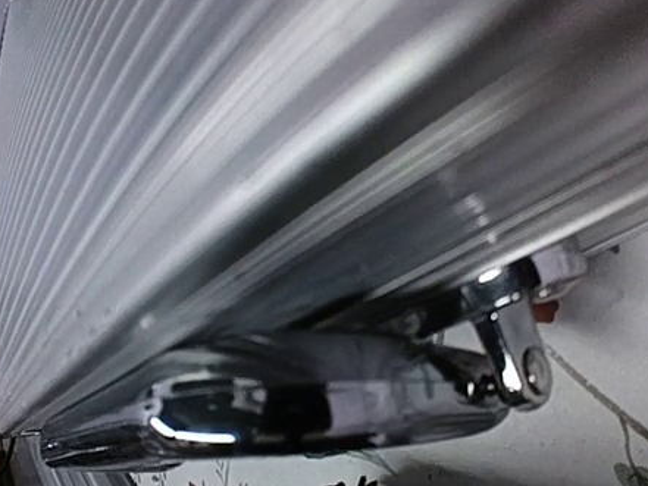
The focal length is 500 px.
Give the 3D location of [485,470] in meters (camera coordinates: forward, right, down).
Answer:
(0.078, 0.028, 0.040)

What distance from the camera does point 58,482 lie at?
1.041ft

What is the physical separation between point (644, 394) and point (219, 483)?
127mm

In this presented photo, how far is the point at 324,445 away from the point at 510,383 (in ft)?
0.07

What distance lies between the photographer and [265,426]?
4.3cm

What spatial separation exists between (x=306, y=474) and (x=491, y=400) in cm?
7.7

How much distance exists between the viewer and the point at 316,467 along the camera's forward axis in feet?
0.36

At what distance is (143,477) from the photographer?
191mm

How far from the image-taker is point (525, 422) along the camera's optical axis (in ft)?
0.24

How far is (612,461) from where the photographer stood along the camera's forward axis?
0.06m

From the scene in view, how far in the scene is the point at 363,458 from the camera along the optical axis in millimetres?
100

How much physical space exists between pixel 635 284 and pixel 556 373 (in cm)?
1.9

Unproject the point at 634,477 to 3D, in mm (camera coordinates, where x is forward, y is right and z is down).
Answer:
(59, 46, 35)

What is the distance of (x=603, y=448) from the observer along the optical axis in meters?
0.06

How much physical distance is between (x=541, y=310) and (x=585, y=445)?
23 millimetres

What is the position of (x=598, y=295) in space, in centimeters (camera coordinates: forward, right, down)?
(6.6, 4.1, 0.8)

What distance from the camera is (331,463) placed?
0.11 meters
